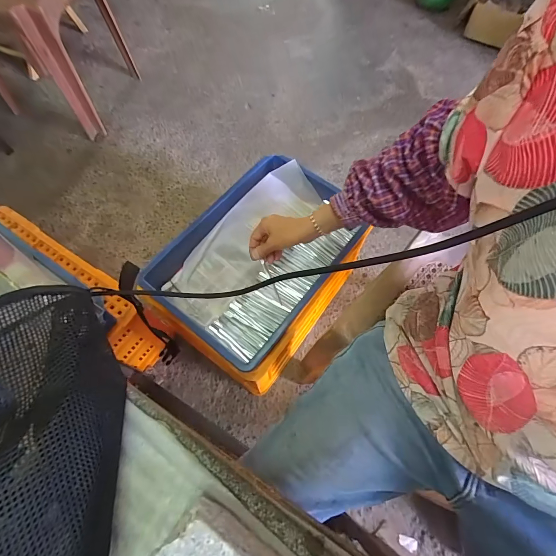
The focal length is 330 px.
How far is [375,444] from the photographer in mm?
396

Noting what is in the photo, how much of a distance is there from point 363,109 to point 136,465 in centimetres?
132.5

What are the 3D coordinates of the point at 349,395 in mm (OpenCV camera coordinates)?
(89, 148, 412)

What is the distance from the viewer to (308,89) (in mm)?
1309

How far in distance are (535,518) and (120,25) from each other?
1.846 m

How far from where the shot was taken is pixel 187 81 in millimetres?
1270

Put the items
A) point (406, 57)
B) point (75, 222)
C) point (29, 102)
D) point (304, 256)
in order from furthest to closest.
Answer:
point (406, 57) > point (29, 102) > point (75, 222) > point (304, 256)

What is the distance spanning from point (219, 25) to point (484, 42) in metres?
1.135

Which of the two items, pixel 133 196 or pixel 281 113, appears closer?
pixel 133 196

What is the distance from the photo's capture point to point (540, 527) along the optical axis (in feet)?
1.092

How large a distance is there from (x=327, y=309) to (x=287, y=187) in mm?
374

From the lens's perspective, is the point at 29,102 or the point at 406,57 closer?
the point at 29,102

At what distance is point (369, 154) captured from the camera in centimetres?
117.8

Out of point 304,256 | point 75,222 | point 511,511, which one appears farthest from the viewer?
point 75,222

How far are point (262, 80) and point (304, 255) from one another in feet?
3.141

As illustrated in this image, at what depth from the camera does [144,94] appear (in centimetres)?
129.3

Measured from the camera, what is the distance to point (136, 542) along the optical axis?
0.297 metres

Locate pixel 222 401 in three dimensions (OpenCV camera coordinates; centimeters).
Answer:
(-14.5, 32.0, 85.3)

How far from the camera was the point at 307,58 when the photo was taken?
1.359 m

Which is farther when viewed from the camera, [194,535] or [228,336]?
[228,336]

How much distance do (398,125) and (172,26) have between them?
1.049 metres

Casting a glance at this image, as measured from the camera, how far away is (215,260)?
2.359ft

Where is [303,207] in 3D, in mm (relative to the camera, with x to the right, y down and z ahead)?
(59, -165, 771)
